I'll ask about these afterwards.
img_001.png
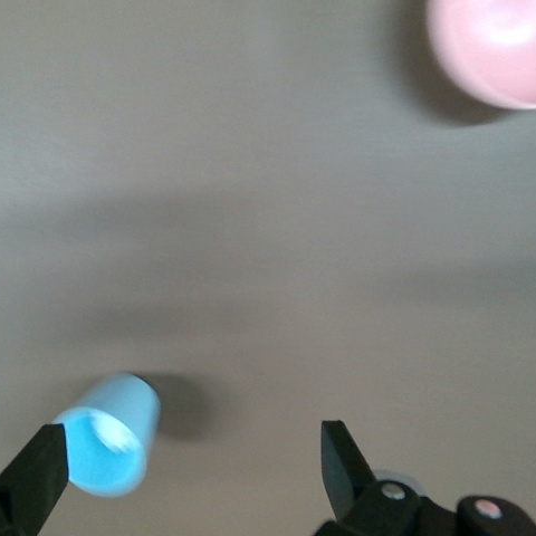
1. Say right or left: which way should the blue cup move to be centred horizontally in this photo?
right
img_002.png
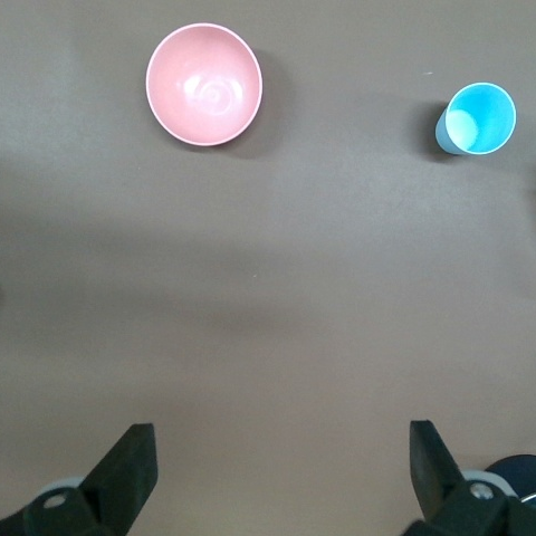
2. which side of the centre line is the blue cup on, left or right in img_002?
right
